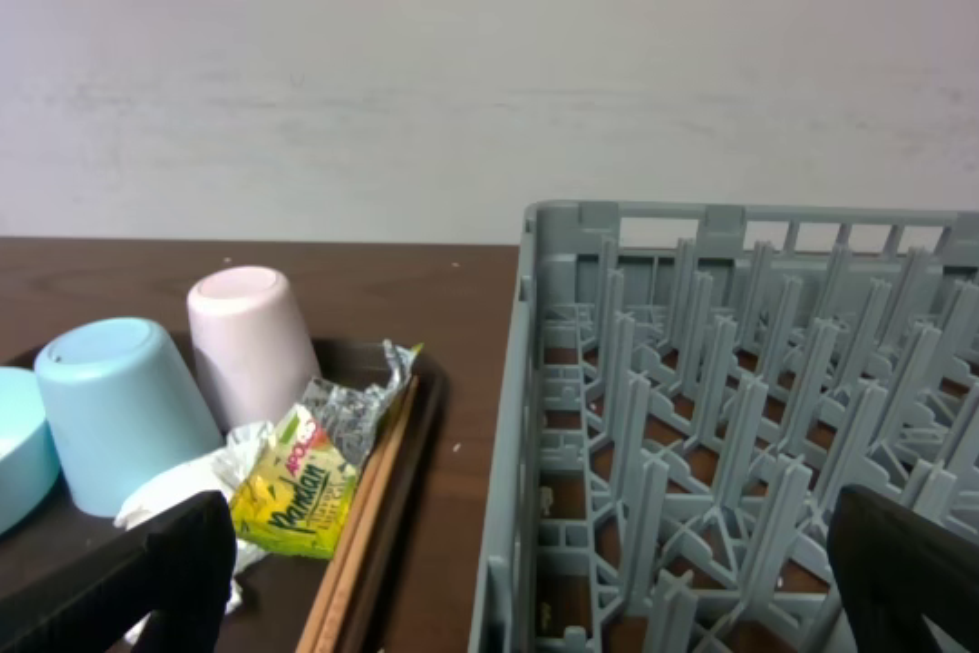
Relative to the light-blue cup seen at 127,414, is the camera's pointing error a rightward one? yes
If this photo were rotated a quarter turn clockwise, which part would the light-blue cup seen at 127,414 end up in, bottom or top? top
